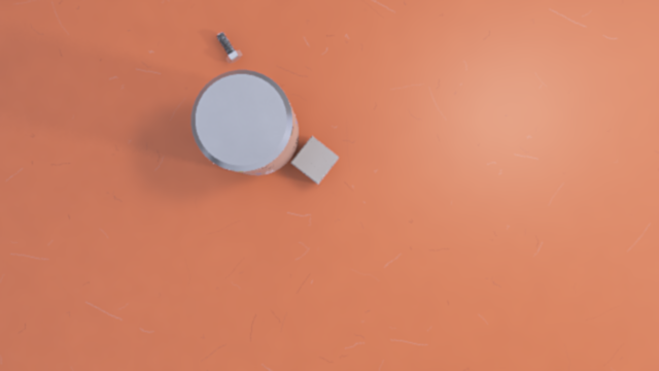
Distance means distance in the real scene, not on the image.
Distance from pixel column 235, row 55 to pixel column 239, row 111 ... 11.6 cm
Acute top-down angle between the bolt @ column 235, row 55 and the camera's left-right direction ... 57°
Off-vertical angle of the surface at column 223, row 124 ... 90°
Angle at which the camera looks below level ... 89°
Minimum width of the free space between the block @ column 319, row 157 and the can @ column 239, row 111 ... 0.4 cm
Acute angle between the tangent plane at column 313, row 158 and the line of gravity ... 90°
